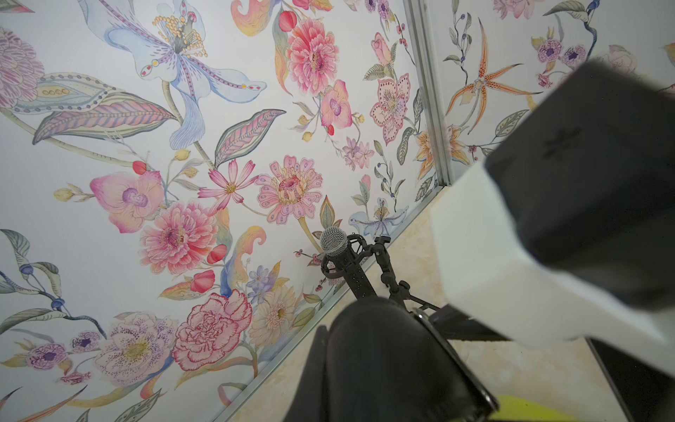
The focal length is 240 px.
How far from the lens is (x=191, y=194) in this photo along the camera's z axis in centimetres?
40.2

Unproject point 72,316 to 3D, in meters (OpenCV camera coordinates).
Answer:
(-0.380, 0.150, 0.343)

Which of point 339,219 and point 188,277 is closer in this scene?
point 188,277

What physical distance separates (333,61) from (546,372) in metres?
0.626

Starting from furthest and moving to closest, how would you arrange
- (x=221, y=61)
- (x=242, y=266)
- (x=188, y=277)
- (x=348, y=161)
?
(x=348, y=161), (x=242, y=266), (x=188, y=277), (x=221, y=61)

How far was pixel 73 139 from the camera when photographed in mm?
314

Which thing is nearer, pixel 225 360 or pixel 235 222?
pixel 235 222

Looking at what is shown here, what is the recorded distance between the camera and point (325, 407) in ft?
0.199

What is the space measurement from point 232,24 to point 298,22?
0.126 m

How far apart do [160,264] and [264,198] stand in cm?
20.0

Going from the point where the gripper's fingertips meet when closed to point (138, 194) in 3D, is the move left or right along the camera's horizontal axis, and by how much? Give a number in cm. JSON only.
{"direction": "left", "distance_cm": 30.0}

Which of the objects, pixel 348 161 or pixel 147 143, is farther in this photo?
pixel 348 161

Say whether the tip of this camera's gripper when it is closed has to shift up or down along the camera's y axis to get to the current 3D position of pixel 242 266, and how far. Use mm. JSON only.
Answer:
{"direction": "down", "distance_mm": 62}

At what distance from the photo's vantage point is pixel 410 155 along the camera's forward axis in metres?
0.715

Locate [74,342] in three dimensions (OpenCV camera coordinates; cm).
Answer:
(-38.3, 19.0, 34.9)

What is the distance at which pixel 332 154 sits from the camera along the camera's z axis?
55.1 cm

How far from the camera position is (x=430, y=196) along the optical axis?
0.782 metres

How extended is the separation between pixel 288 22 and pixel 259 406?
0.692m

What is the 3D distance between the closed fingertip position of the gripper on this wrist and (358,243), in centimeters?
35.3

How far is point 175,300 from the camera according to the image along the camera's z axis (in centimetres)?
41.5

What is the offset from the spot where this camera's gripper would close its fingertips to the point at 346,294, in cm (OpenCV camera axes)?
(3.1, 16.1, 50.5)

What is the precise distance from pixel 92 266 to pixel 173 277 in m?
0.105

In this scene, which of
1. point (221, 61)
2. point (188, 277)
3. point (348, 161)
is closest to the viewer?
point (221, 61)

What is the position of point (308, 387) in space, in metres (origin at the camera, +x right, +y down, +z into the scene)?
(-0.007, 0.046, 0.065)

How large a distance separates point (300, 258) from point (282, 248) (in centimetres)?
5.5

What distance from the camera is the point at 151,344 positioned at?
0.406 m

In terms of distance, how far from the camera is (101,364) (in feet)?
1.221
